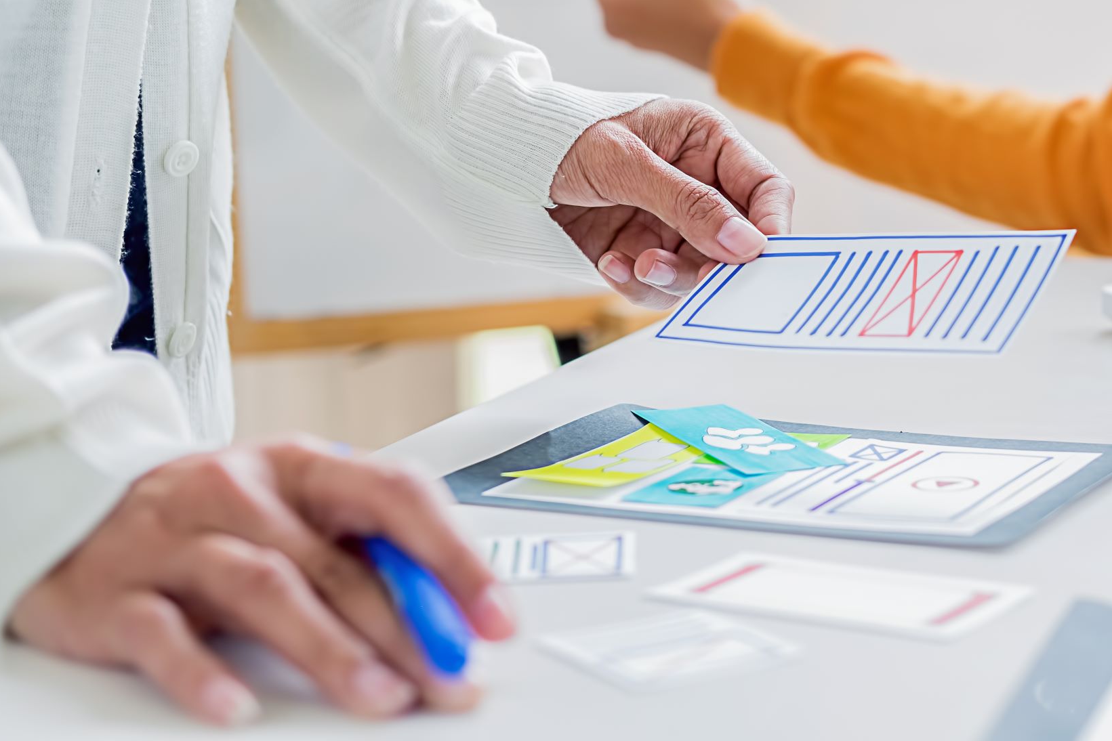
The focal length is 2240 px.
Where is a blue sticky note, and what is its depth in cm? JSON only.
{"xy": [738, 439], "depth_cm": 82.7}
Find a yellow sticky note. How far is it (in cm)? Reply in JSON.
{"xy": [619, 461], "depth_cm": 80.4}
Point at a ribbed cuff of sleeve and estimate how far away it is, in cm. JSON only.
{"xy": [522, 167], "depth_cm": 91.0}
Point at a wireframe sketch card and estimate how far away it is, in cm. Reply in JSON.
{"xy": [796, 494], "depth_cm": 76.7}
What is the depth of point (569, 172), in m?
0.902
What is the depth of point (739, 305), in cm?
81.8
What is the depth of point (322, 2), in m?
1.007
